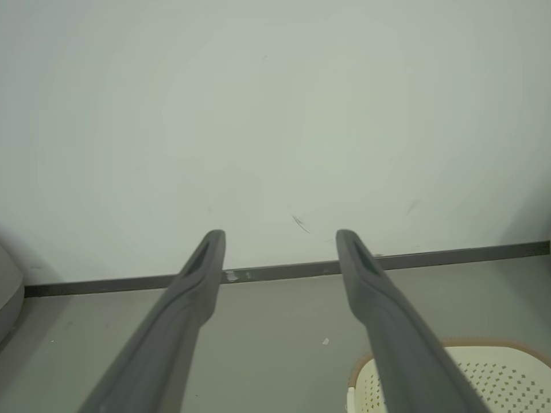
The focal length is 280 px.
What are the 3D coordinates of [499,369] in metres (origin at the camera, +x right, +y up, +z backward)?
(0.321, -0.235, -0.380)

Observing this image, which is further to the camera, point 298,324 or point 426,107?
point 298,324

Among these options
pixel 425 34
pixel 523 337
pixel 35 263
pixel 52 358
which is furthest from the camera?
pixel 35 263

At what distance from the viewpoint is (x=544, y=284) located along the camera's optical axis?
585 millimetres

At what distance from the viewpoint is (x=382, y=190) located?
587 millimetres

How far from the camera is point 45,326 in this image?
668 millimetres

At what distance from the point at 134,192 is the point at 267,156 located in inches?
12.05

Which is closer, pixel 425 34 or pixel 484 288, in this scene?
pixel 425 34

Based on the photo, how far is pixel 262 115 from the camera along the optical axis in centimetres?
51.2

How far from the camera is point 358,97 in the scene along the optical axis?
0.484 metres

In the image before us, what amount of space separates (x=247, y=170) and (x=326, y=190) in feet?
0.570

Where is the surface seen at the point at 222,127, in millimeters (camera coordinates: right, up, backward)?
(-99, 149, -530)

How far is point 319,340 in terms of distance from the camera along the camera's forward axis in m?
0.562

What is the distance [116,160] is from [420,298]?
2.333 ft

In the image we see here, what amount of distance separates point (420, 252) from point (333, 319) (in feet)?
0.920

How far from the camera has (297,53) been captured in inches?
17.71

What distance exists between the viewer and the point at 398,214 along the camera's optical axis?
2.039ft

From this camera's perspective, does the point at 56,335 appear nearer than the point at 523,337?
No

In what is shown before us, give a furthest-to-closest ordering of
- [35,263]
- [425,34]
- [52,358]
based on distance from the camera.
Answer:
[35,263], [52,358], [425,34]

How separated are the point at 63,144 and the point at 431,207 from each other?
0.784m

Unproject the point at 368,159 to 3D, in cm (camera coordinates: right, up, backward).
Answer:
(18.5, 9.3, -55.1)

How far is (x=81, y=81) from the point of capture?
493mm

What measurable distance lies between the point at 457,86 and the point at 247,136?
15.14 inches
